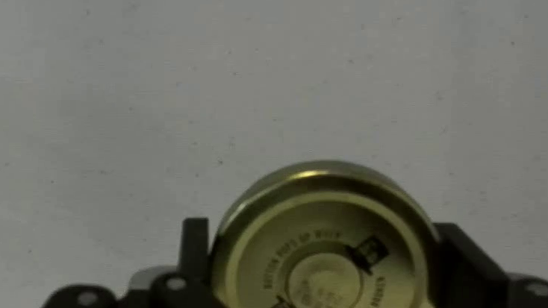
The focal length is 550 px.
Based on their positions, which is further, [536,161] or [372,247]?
[536,161]

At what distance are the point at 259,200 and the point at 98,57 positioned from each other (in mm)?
121

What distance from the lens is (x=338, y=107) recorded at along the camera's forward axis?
242 mm

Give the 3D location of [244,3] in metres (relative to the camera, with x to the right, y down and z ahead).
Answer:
(-0.012, -0.062, 0.229)

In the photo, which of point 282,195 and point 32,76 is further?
point 32,76

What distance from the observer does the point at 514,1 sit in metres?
0.24

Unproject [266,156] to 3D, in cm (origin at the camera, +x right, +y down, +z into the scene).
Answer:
(-0.4, 0.1, 24.5)

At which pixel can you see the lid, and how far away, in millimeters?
[328, 271], 147 millimeters

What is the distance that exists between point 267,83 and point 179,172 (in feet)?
0.18

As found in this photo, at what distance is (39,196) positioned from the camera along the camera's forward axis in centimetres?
24.1

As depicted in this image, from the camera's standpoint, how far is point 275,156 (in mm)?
245

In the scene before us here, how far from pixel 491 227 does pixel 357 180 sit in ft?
0.46

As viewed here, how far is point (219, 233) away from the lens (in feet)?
0.49

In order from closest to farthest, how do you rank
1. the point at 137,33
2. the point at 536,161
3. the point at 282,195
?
the point at 282,195 → the point at 137,33 → the point at 536,161

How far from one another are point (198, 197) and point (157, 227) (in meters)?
0.02

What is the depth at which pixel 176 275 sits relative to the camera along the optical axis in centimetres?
12.1

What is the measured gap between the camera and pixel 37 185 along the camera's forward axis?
0.24 metres

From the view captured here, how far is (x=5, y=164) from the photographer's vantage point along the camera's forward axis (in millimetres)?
237
